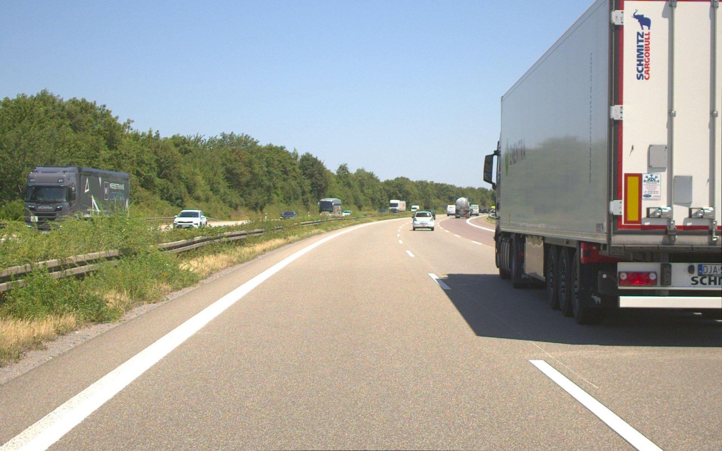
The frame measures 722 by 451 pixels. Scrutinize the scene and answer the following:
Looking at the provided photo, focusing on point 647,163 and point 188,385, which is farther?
point 647,163

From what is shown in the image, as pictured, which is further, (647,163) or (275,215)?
(275,215)

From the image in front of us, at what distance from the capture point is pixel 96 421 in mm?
9229

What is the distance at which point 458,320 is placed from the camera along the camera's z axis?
17.8 meters

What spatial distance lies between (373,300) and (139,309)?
4166mm

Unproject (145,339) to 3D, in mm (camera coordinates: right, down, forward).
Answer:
(-2454, 1352, 14839)

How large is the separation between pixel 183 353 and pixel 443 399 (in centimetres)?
408

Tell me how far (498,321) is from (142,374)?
7161 millimetres

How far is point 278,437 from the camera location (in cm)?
863

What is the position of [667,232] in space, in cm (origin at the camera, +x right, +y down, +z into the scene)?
(316, 12, 1315)

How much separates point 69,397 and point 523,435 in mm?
3816

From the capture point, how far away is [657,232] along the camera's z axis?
1316 cm

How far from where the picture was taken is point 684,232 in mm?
13142

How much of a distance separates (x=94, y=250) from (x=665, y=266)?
404 inches

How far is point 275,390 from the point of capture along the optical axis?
1083 cm

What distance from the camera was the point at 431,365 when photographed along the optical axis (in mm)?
12723

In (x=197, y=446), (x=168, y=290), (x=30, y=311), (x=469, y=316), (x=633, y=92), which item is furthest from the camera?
(x=168, y=290)

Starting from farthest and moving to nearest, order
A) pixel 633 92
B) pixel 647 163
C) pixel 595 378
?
pixel 633 92 → pixel 647 163 → pixel 595 378

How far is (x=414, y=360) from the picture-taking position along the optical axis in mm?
12962

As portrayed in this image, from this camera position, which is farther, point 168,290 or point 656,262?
point 168,290

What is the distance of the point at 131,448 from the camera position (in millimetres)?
8084

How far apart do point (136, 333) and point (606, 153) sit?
601cm

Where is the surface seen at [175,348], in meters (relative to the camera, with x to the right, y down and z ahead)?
(-1.98, 1.37, 13.97)
